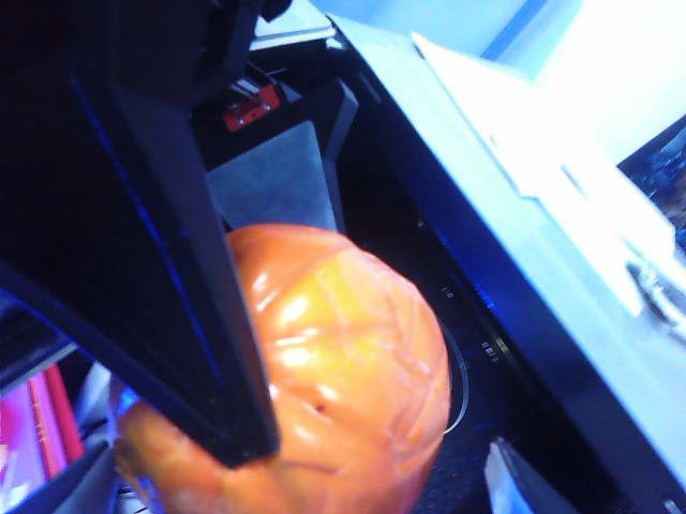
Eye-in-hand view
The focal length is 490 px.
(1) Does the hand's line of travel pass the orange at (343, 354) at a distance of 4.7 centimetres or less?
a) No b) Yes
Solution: b
